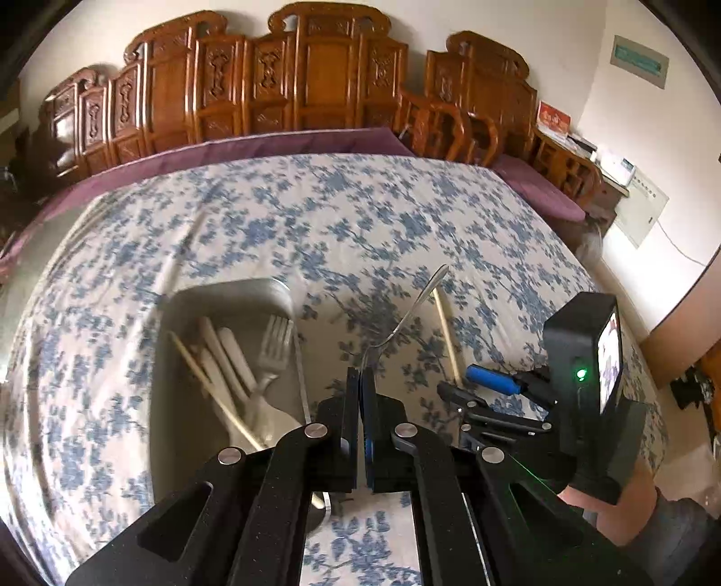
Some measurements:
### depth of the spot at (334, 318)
28.2 centimeters

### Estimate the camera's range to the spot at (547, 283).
36.9 centimeters

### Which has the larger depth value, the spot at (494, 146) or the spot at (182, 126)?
the spot at (182, 126)

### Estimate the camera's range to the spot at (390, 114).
101.6 centimeters

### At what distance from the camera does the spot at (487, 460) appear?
6.3 centimeters

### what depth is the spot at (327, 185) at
45.5 centimeters

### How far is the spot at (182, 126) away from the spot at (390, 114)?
92.7 centimeters

